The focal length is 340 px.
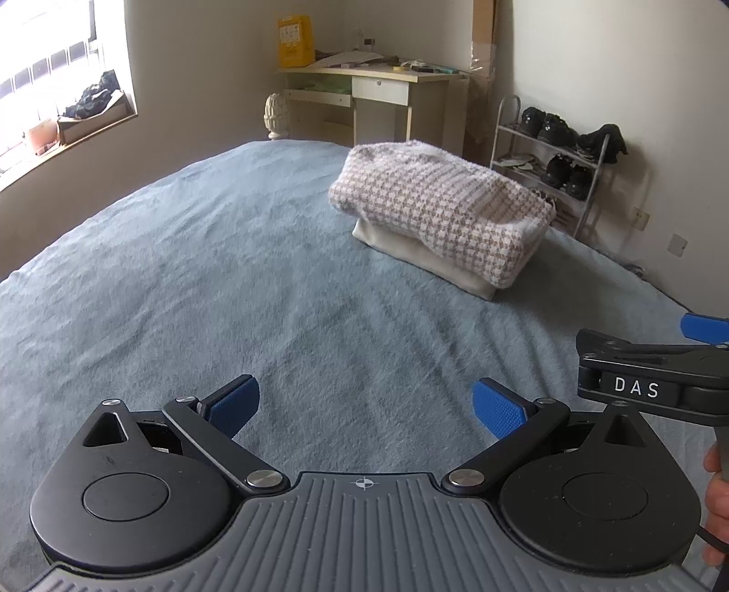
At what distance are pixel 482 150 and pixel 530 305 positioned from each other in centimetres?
119.0

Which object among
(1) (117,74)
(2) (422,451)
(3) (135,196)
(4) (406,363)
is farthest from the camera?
(1) (117,74)

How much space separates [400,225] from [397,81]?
957 mm

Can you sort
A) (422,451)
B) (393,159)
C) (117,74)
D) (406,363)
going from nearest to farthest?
(422,451)
(406,363)
(393,159)
(117,74)

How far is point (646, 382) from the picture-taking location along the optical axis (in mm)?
99

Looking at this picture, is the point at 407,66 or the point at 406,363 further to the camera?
the point at 407,66

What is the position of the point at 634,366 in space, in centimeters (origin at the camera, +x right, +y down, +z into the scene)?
(11.4, 3.0, 10.7)

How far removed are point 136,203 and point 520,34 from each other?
1.539 m

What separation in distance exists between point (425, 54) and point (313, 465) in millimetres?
1703

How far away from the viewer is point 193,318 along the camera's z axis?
0.413 m

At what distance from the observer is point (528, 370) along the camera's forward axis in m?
0.355

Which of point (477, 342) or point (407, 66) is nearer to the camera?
point (477, 342)

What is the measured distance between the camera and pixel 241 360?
14.54 inches

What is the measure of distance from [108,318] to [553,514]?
55.8 cm

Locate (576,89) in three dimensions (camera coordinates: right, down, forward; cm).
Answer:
(86.5, -84.1, 99.2)

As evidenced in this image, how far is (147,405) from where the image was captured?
12.42 inches

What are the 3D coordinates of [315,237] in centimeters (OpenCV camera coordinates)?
(-8.0, -9.4, 54.3)

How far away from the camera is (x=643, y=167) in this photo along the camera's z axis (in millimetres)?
951

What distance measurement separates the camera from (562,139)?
101.6 centimetres

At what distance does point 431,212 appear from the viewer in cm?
41.1

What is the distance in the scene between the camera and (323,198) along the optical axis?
0.643 meters

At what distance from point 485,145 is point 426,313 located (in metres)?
1.248

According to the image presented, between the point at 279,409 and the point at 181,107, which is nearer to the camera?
the point at 279,409
